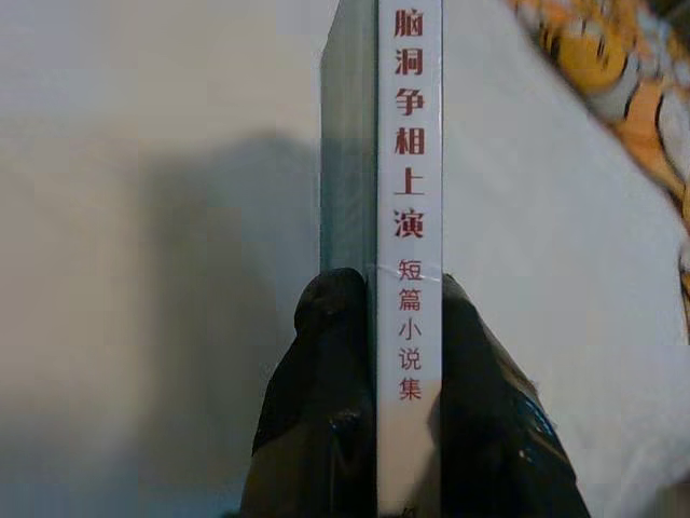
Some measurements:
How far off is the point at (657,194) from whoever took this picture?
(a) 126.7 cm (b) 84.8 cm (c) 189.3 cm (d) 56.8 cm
d
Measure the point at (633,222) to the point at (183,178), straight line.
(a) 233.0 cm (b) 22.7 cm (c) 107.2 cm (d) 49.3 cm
d
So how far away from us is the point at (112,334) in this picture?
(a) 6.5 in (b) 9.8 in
a
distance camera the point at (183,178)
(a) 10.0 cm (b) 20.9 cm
b
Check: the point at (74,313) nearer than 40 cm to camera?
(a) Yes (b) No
a
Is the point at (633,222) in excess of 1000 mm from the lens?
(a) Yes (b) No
b
